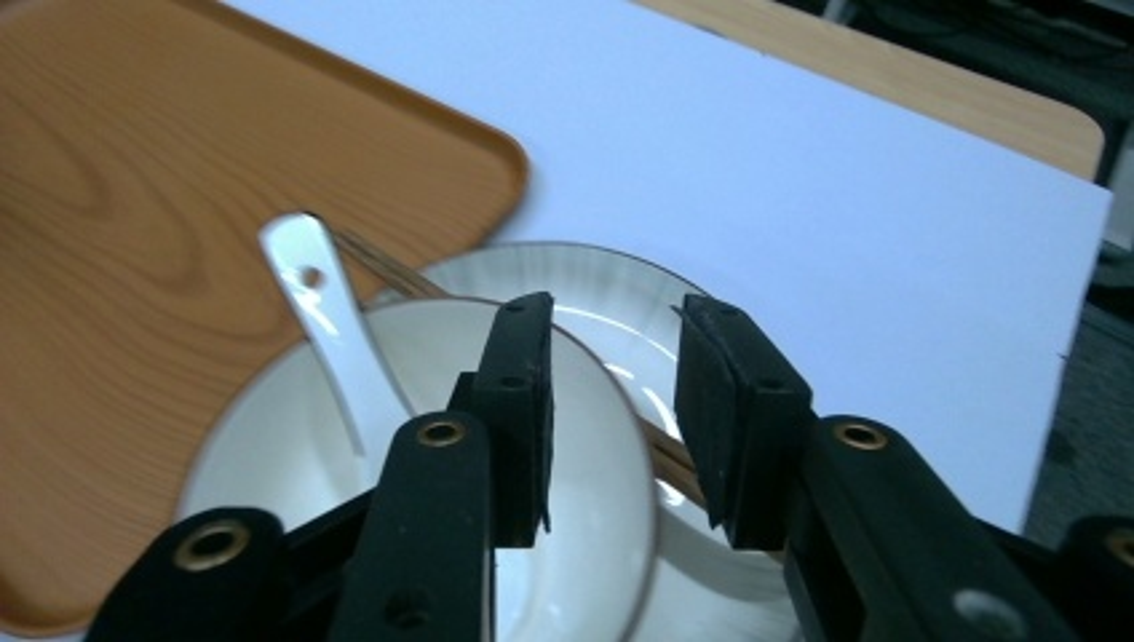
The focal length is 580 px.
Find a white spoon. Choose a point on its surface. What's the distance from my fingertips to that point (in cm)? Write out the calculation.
Where the fingertips would meet: at (612, 354), depth ≈ 11.2 cm
White spoon: at (298, 244), depth ≈ 15.9 cm
Ahead = object depth − fingertip depth = 15.9 − 11.2 = 4.7 cm
Right of the fingertips ≈ -8.2 cm
Down from the fingertips ≈ -2.7 cm
Straight-line distance = √(ahead² + right² + down²) = √(4.7² + (-8.2)² + (-2.7)²) = 9.8 cm
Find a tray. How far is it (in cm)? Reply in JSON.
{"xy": [191, 127], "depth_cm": 31.1}
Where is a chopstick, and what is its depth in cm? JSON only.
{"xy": [672, 461], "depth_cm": 20.5}
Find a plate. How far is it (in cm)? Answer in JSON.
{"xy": [274, 464], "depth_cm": 15.4}
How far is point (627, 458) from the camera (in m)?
0.15
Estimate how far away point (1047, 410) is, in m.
0.23
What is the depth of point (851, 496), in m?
0.06
